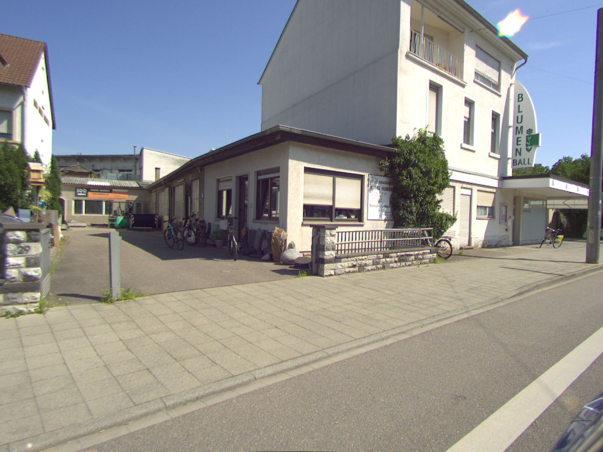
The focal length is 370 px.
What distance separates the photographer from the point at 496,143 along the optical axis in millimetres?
19053

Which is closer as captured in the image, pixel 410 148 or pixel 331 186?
pixel 331 186

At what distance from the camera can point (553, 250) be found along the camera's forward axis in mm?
18323

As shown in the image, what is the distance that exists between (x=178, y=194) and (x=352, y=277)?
42.9ft

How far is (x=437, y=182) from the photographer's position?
14165 mm

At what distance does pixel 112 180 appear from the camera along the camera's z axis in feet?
116

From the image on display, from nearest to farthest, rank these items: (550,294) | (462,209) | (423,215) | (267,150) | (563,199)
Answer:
(550,294) → (267,150) → (423,215) → (462,209) → (563,199)

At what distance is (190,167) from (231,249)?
6.63m

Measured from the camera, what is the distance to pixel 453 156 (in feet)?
52.9

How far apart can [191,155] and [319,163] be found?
577 centimetres

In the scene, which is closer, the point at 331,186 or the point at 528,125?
the point at 331,186

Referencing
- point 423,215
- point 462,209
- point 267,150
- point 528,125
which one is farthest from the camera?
point 528,125

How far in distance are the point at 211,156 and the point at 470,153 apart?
1158 centimetres

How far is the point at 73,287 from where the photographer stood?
6.31 metres

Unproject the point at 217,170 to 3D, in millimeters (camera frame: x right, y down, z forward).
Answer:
(-3011, -1924, 13268)

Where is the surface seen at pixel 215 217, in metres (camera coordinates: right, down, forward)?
(-3.00, -0.30, 12.93)

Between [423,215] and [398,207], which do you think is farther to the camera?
[423,215]

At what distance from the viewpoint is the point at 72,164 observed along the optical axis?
37.8 m

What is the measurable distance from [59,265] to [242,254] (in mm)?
4387

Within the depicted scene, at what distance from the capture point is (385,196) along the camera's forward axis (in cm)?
1297

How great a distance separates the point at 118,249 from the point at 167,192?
36.6 feet

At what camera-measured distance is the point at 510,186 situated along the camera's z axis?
66.4 ft

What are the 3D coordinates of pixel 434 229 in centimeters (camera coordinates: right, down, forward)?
(448, 11, 1268)
